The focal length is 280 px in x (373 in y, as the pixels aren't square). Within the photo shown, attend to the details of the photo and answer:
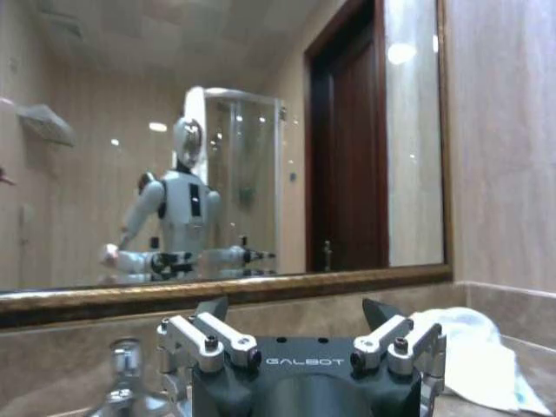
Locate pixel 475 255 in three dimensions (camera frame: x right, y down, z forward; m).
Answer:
(0.654, 0.112, 0.961)

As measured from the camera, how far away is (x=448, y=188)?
0.930m

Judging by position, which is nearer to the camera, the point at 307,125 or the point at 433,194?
the point at 433,194

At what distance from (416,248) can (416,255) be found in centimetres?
2.3

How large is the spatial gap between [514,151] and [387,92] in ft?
1.864

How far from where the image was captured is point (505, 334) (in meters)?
0.861

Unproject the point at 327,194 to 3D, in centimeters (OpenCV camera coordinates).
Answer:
(27.5, -8.4, 178.6)

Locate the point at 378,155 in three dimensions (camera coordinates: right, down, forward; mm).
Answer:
(454, -204, 1354)

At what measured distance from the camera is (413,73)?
3.931 feet

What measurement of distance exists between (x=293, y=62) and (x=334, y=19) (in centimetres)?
47.6

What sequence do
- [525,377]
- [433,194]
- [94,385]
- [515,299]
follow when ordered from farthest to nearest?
[433,194] → [515,299] → [525,377] → [94,385]

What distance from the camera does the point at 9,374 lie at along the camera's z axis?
0.398 m

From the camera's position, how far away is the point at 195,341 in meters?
0.131

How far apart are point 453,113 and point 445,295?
0.502 meters

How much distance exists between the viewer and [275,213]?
7.192 ft

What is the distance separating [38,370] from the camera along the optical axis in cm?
41.3

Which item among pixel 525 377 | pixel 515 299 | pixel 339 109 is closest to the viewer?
pixel 525 377

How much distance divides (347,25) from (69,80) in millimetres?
1494

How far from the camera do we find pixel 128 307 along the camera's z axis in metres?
0.477

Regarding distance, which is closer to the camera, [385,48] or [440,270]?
[440,270]

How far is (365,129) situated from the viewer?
1496 mm

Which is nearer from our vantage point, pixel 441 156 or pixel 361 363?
pixel 361 363

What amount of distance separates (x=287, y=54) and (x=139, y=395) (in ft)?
7.103
